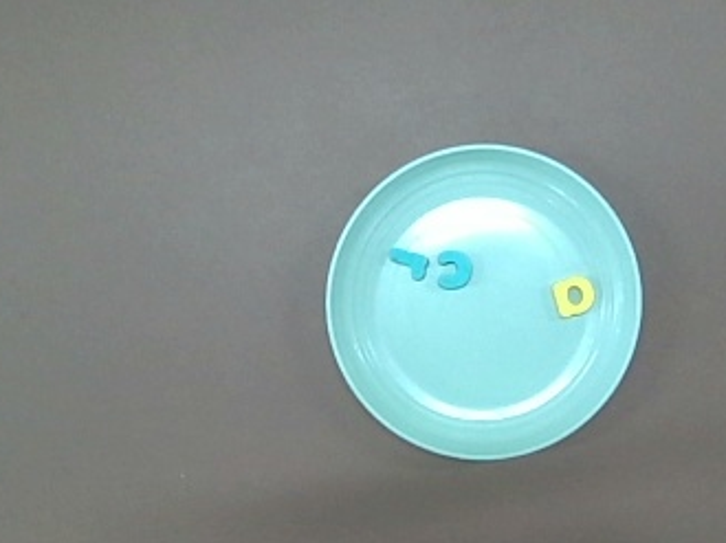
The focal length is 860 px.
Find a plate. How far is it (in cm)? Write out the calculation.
Position in the image: (485, 273)
Endpoints: (326, 302), (641, 302)
Size in pixels = 641 - 326 = 315 px
Real size ≈ 19.7 cm
Depth = focal length × real size / size in pixels = 860 × 19.7 / 315 = 53.8 cm
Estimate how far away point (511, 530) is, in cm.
57.8
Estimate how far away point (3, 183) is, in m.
0.546
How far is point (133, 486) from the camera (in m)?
0.573
